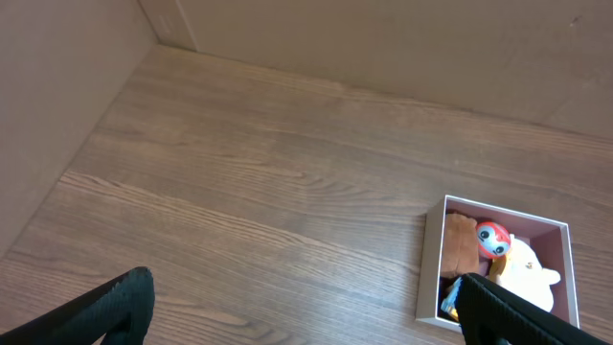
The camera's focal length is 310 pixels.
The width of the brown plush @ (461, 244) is 5.4 cm.
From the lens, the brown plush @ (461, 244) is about 47.8 cm away.
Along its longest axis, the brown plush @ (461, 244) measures 9.2 cm.
